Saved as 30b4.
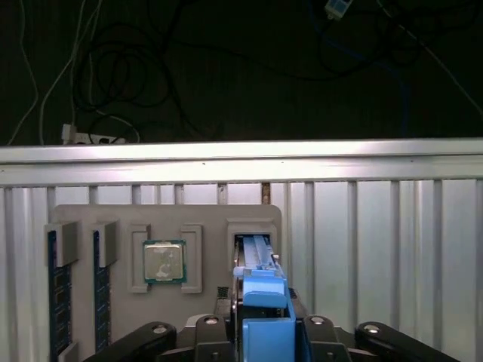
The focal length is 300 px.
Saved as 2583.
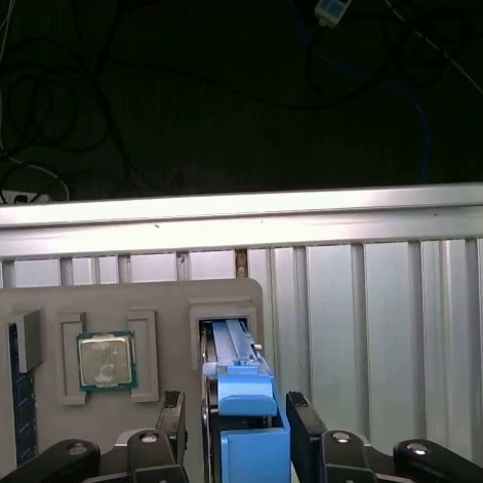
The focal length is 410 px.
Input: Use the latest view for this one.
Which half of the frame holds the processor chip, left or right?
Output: Left.
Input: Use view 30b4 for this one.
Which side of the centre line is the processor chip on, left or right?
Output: Left.
